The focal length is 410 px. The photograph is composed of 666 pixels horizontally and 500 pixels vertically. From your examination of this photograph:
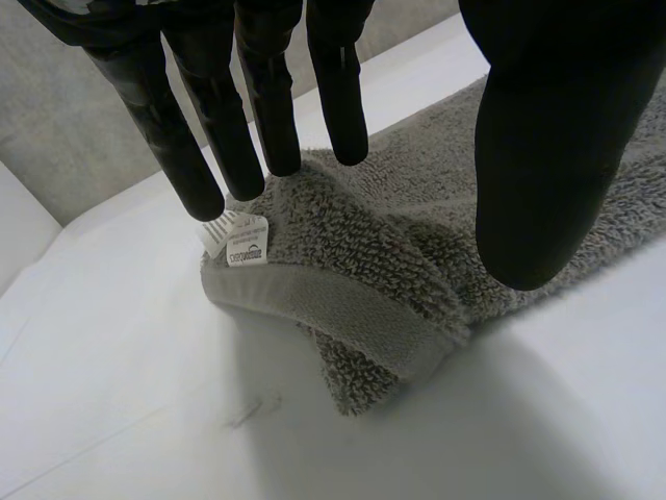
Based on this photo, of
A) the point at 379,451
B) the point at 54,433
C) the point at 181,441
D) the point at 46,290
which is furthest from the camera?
the point at 46,290

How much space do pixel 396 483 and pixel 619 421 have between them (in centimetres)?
6.3

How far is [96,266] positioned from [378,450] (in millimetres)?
359

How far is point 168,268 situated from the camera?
31.1 centimetres

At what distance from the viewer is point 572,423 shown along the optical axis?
113 mm

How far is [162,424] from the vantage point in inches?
7.01

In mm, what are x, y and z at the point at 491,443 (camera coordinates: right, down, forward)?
(45, 55, 117)

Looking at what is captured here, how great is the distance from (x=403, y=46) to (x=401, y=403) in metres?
0.64

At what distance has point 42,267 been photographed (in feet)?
1.54

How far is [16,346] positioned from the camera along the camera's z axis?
0.32m

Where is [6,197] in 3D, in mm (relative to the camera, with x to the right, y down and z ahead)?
(-440, -75, 544)

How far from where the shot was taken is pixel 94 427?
196 mm

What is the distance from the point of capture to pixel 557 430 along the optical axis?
0.11m

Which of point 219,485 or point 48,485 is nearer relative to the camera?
point 219,485

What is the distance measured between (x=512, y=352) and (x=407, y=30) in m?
0.67

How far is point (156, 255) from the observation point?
344 mm

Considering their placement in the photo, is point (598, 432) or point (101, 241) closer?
point (598, 432)
